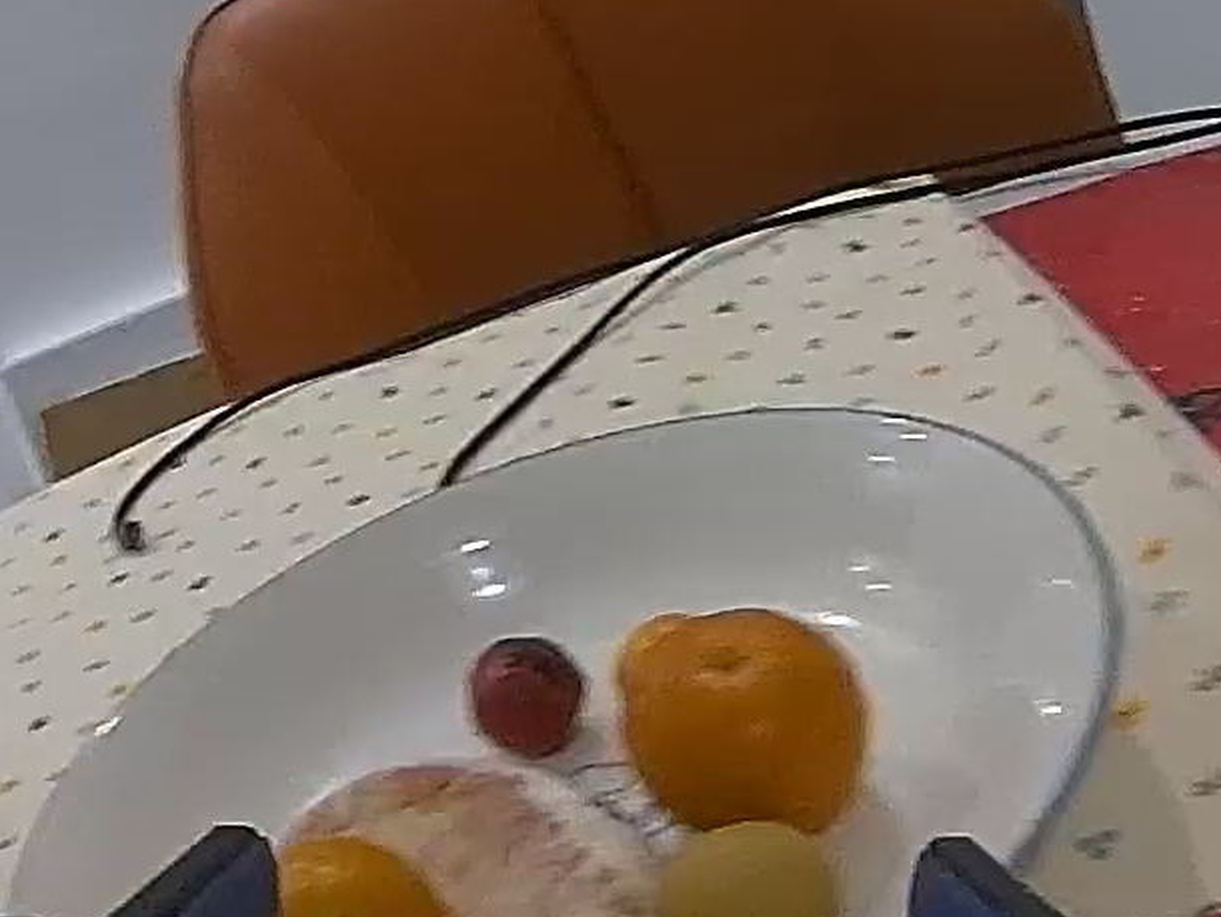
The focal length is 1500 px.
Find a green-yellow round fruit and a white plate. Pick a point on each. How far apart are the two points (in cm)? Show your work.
Green-yellow round fruit: at (747, 899), depth ≈ 21.8 cm
White plate: at (947, 565), depth ≈ 27.7 cm
Offset in the image plane ≈ 6.5 cm
Depth offset = 27.7 − 21.8 = 5.9 cm
Straight-line distance = √(offset in the image plane² + depth offset²) = √(6.5² + 5.9²) = 8.8 cm
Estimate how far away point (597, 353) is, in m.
0.50
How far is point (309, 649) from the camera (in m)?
0.33
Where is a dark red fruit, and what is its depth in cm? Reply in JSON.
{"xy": [525, 693], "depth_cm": 29.1}
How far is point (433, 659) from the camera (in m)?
0.33
